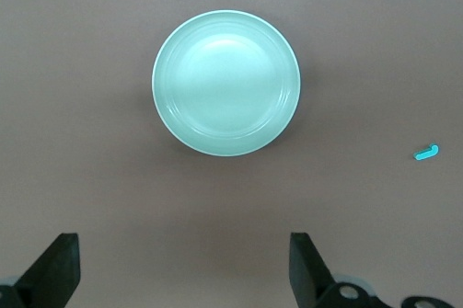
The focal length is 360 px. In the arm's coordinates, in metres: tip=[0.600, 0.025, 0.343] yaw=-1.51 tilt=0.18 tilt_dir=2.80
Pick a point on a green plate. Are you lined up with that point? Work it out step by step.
Green plate: at (226, 72)
Where the gripper would land: (217, 89)
Gap right in the picture ≈ 0.013 m
Gap up in the picture ≈ 0.024 m
Picture right, in the arm's axes = (cos(yaw), sin(yaw)) = (cos(-1.51), sin(-1.51)) = (0.061, -0.998)
Picture up, in the arm's axes = (-sin(yaw), cos(yaw)) = (0.998, 0.061)
Move = gap right × picture right + gap up × picture up = 0.013 × (0.061, -0.998) + 0.024 × (0.998, 0.061) = (0.025, -0.012) m
New position = tip + move = (0.600, 0.025) + (0.025, -0.012) = (0.625, 0.013) m
Distance to move = √(0.025² + (-0.012)²) = 0.028 m
Lined up (within 0.02 m)? 0.028 ≥ 0.02, so no
